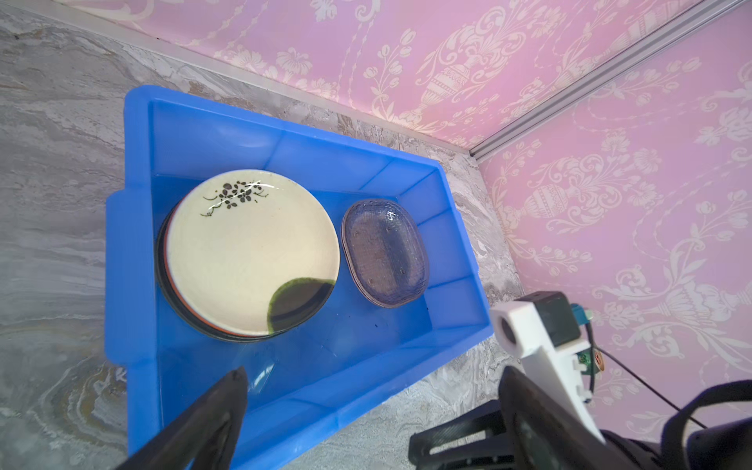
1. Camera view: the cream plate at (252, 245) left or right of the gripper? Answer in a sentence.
For alignment with the cream plate at (252, 245), the direction of travel is left.
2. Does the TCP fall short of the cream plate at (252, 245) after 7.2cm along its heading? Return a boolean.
true
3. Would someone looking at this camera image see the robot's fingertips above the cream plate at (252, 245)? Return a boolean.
False.
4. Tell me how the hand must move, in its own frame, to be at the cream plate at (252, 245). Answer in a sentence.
In the tool frame, the offset from the fingertips to the cream plate at (252, 245) is 11.5cm left, 3.9cm down and 16.2cm forward.
